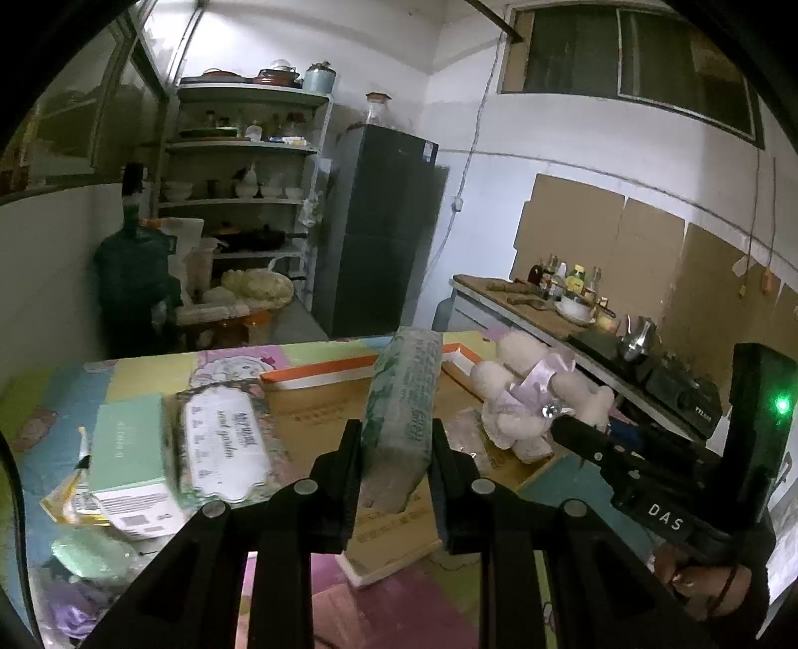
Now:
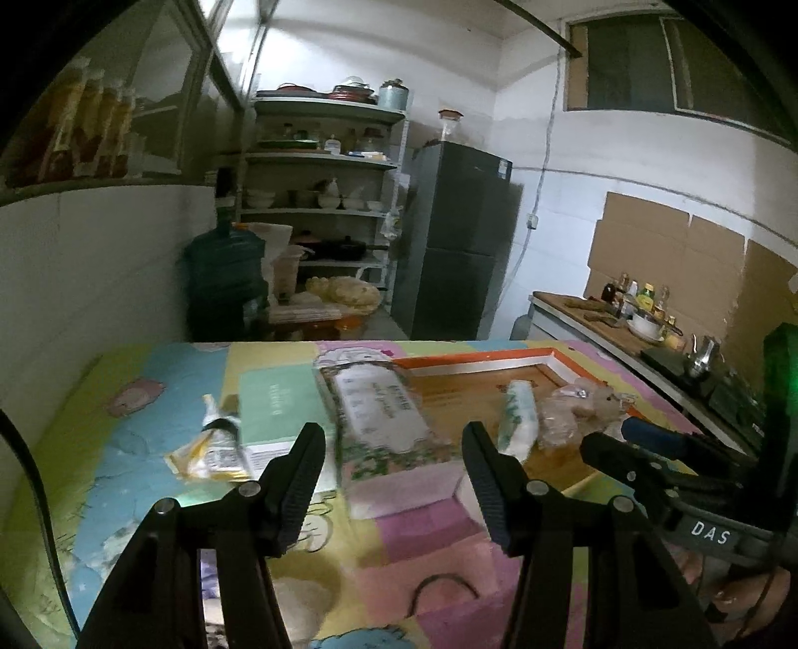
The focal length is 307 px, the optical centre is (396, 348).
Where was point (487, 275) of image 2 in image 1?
[410, 260]
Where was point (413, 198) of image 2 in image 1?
[334, 183]
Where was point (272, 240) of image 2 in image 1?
[183, 236]
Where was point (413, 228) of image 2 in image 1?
[333, 214]
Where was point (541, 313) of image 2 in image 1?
[462, 297]
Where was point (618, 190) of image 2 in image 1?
[549, 172]
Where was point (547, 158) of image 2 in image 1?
[476, 140]
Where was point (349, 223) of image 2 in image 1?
[270, 212]
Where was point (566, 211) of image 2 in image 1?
[492, 193]
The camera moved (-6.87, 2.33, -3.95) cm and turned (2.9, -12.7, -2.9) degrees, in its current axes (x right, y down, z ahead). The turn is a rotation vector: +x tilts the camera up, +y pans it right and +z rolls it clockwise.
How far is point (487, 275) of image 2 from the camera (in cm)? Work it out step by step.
In image 1: (410, 260)
Lens distortion: small
Corrected for the turn = (410, 260) rotated by (-2.9, 12.7, 2.9) degrees = (484, 276)
Parallax in x = 484 - 487 = -3 px, too small to triangulate
Depth by eye ~ 218.3 cm
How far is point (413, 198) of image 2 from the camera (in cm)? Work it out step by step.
In image 1: (334, 183)
Lens distortion: too large to triangulate
Depth by eye ~ 200.0 cm
